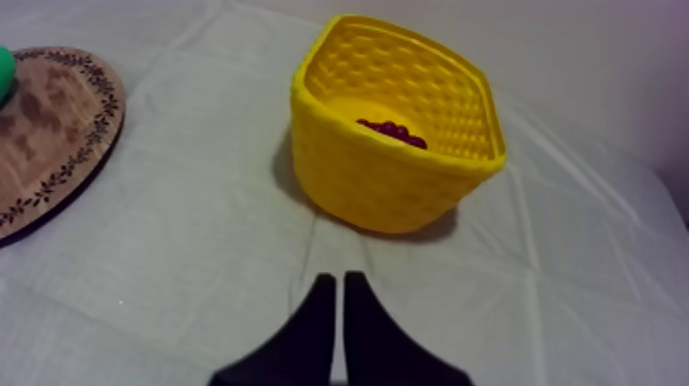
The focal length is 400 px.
Looking at the picture, what's the actual width of the yellow basket in centimeters? -> 15.7 cm.
